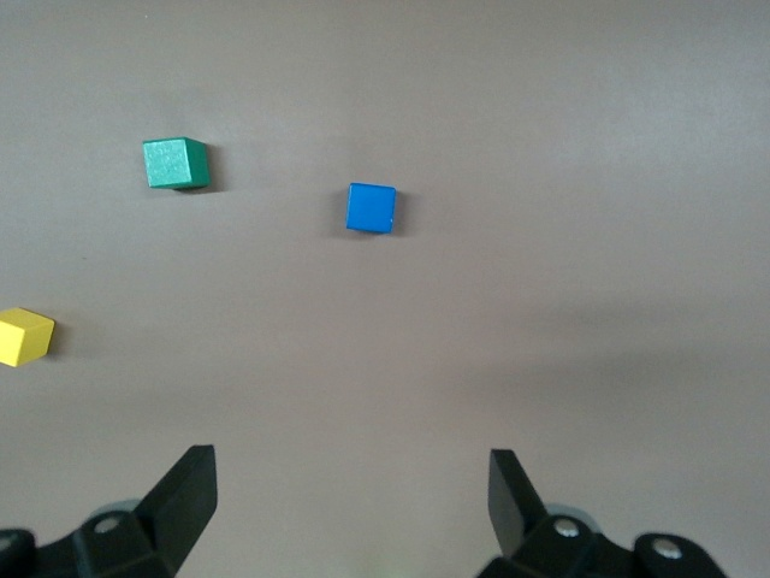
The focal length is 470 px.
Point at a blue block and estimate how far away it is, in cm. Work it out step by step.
Pixel: (369, 201)
Edge pixels: (347, 206), (394, 210)
Size in pixels = √((394 − 347)² + (210 − 206)²) = 47 px
True size ≈ 5.0 cm
Depth = focal length × true size / size in pixels = 470 × 5.0 / 47 = 50.0 cm
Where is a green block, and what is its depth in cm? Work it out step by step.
Pixel: (175, 161)
Edge pixels: (146, 167), (206, 160)
Size in pixels = √((206 − 146)² + (167 − 160)²) = 60 px
True size ≈ 6.3 cm
Depth = focal length × true size / size in pixels = 470 × 6.3 / 60 = 49.4 cm
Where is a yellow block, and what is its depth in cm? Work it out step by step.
Pixel: (25, 330)
Edge pixels: (27, 311), (27, 361)
Size in pixels = 361 − 311 = 50 px
True size ≈ 6.2 cm
Depth = focal length × true size / size in pixels = 470 × 6.2 / 50 = 58.3 cm
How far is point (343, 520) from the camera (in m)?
0.624
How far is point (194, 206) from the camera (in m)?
0.554
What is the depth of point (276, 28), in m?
0.518
